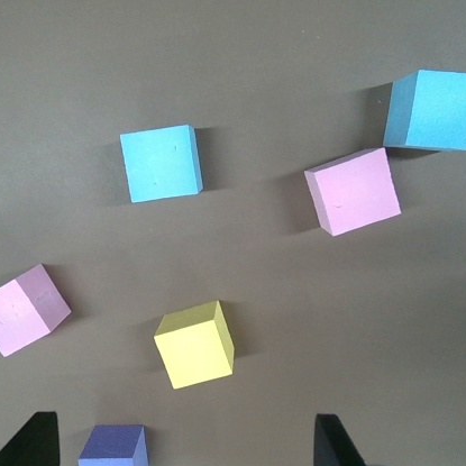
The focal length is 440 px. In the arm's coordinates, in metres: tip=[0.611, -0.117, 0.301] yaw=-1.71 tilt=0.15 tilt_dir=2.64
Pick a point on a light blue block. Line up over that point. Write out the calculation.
Light blue block: at (436, 106)
Spot straight below the gripper: (218, 267)
Offset right in the image ≈ 0.184 m
Offset up in the image ≈ 0.149 m
Image right, in the arm's axes = (cos(yaw), sin(yaw)) = (cos(-1.71), sin(-1.71)) = (-0.139, -0.990)
Image up, in the arm's axes = (-sin(yaw), cos(yaw)) = (0.990, -0.139)
Move = offset right × image right + offset up × image up = 0.184 × (-0.139, -0.990) + 0.149 × (0.990, -0.139) = (0.122, -0.203) m
Goal = tip + move = (0.611, -0.117) + (0.122, -0.203) = (0.733, -0.320) m
Length of the move = √(0.122² + (-0.203)²) = 0.237 m
Lined up already (within 0.02 m)? 0.237 ≥ 0.02, so no
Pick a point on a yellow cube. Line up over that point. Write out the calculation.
Yellow cube: at (193, 341)
Spot straight below the gripper: (218, 267)
Offset right in the image ≈ -0.023 m
Offset up in the image ≈ -0.061 m
Image right, in the arm's axes = (cos(yaw), sin(yaw)) = (cos(-1.71), sin(-1.71)) = (-0.139, -0.990)
Image up, in the arm's axes = (-sin(yaw), cos(yaw)) = (0.990, -0.139)
Move = offset right × image right + offset up × image up = -0.023 × (-0.139, -0.990) + (-0.061) × (0.990, -0.139) = (-0.057, 0.031) m
Goal = tip + move = (0.611, -0.117) + (-0.057, 0.031) = (0.554, -0.086) m
Length of the move = √((-0.057)² + 0.031²) = 0.065 m
Lined up already (within 0.02 m)? 0.065 ≥ 0.02, so no
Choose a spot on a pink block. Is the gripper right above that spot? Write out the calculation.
Pink block: at (19, 313)
Spot straight below the gripper: (218, 267)
Offset right in the image ≈ -0.194 m
Offset up in the image ≈ -0.033 m
Image right, in the arm's axes = (cos(yaw), sin(yaw)) = (cos(-1.71), sin(-1.71)) = (-0.139, -0.990)
Image up, in the arm's axes = (-sin(yaw), cos(yaw)) = (0.990, -0.139)
Move = offset right × image right + offset up × image up = -0.194 × (-0.139, -0.990) + (-0.033) × (0.990, -0.139) = (-0.006, 0.197) m
Goal = tip + move = (0.611, -0.117) + (-0.006, 0.197) = (0.605, 0.080) m
Length of the move = √((-0.006)² + 0.197²) = 0.197 m
Lined up (within 0.02 m)? 0.197 ≥ 0.02, so no
